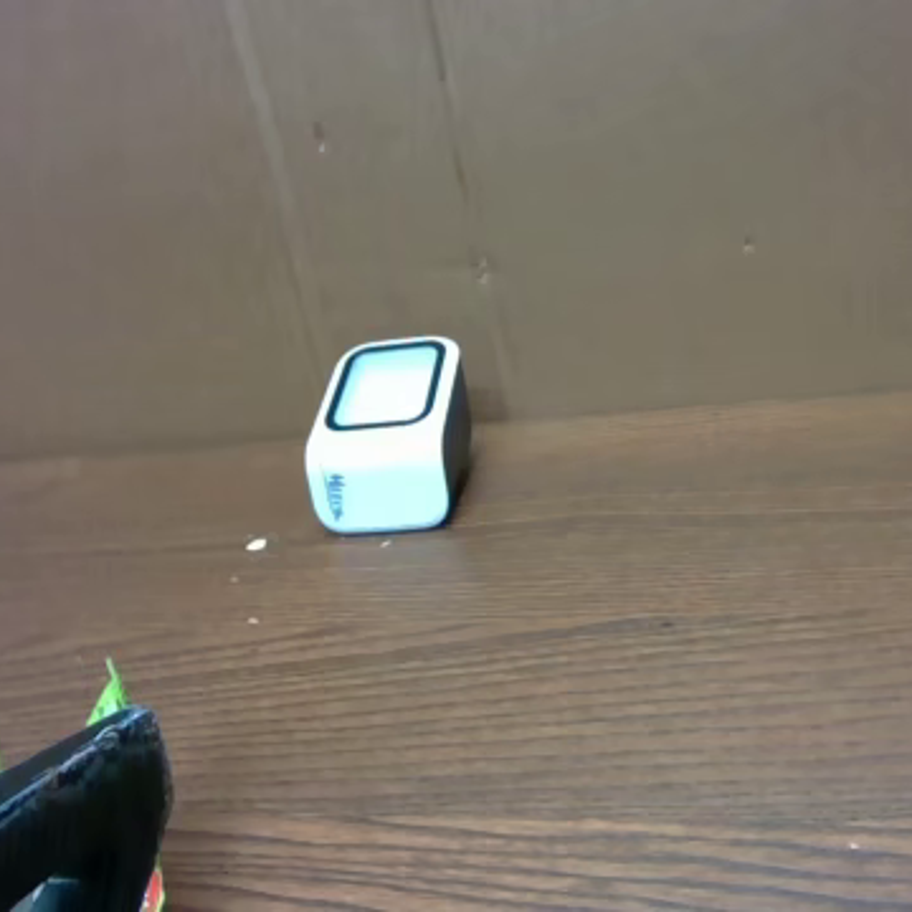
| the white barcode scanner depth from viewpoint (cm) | 50.2 |
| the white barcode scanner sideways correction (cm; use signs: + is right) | -10.5 |
